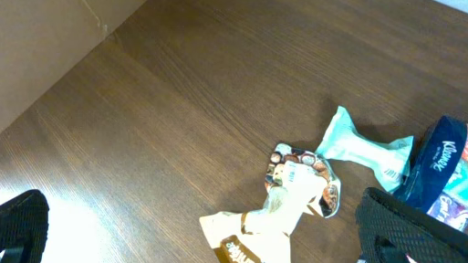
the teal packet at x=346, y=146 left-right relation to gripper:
Right.
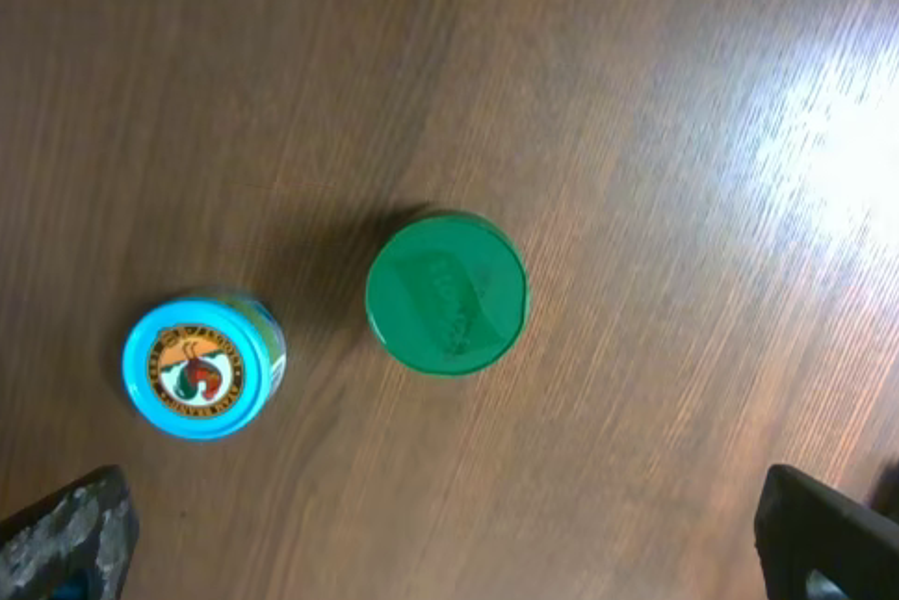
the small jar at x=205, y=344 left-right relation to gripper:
Left.
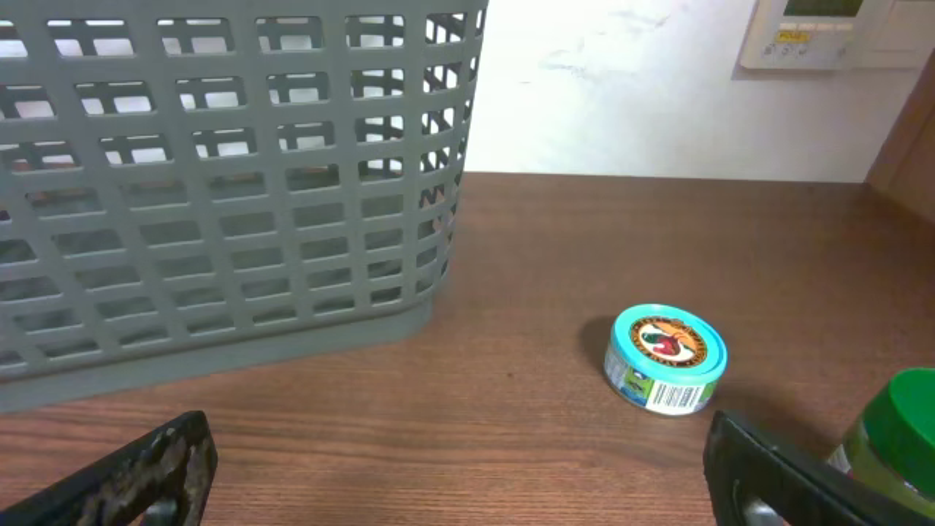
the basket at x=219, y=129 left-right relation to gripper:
Left.
